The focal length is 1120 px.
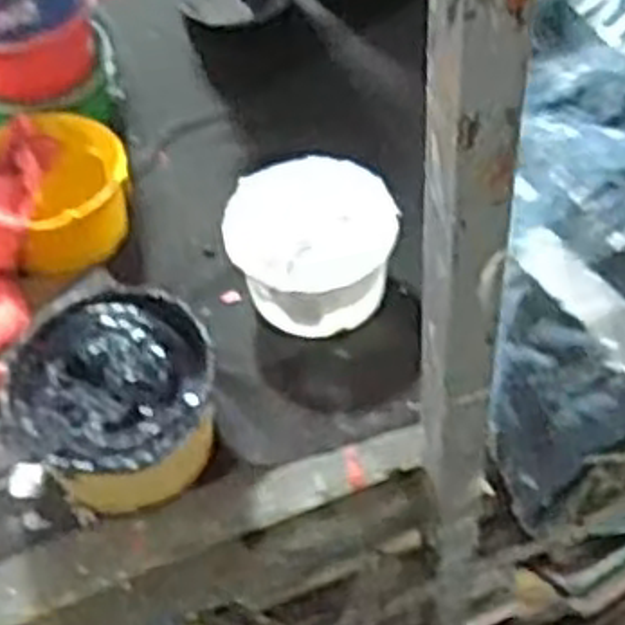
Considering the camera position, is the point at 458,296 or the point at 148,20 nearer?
the point at 458,296

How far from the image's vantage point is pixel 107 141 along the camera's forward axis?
85.5 cm

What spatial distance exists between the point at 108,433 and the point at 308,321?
0.553ft

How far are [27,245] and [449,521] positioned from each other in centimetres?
35.0

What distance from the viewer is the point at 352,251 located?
2.725ft

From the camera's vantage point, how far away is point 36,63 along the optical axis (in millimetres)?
869

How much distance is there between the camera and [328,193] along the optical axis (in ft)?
2.672

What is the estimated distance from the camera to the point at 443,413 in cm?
61.7

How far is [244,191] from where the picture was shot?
0.788 metres

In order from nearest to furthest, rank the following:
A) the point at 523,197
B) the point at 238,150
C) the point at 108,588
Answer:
the point at 108,588 → the point at 523,197 → the point at 238,150

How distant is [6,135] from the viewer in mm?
837

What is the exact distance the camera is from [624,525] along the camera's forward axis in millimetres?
1275

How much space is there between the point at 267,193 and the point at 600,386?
266 mm

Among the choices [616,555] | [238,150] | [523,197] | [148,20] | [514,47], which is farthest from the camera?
[616,555]

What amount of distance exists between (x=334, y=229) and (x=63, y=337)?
0.217m

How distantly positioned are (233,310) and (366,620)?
0.233 metres

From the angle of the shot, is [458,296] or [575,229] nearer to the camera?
[458,296]

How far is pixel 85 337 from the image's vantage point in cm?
72.9

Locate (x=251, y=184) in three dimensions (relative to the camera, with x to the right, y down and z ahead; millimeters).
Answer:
(-44, -91, 790)

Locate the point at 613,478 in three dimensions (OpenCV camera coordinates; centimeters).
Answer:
(20.5, 11.3, 77.3)

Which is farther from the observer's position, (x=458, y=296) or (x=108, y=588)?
(x=108, y=588)

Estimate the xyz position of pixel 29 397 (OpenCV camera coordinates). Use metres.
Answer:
(-0.176, 0.052, 0.698)

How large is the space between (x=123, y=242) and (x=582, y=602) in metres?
0.717
